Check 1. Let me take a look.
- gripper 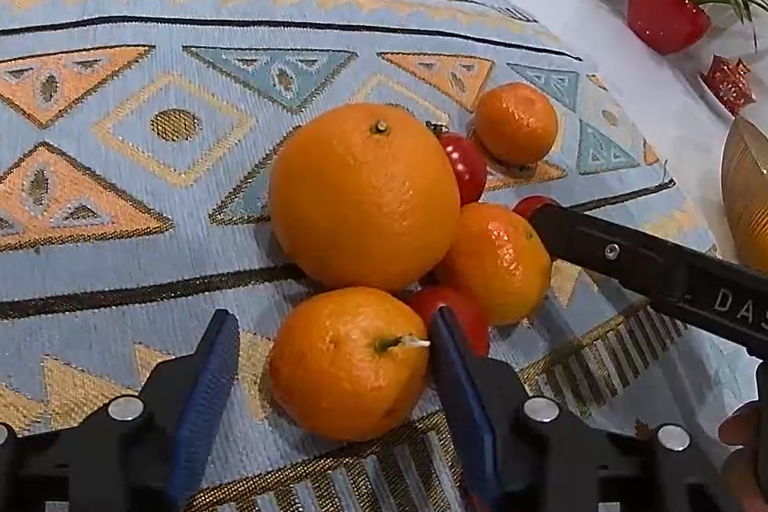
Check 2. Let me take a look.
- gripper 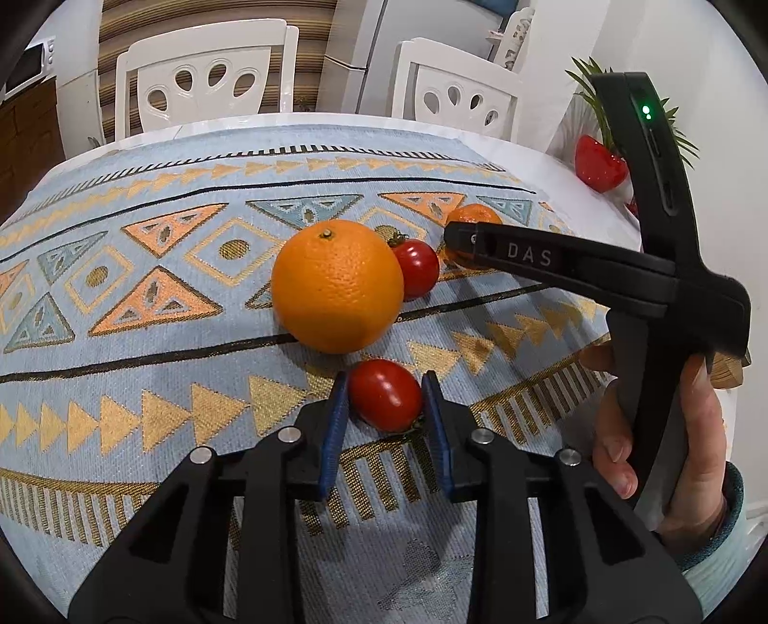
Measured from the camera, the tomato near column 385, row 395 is 11.0 centimeters away.
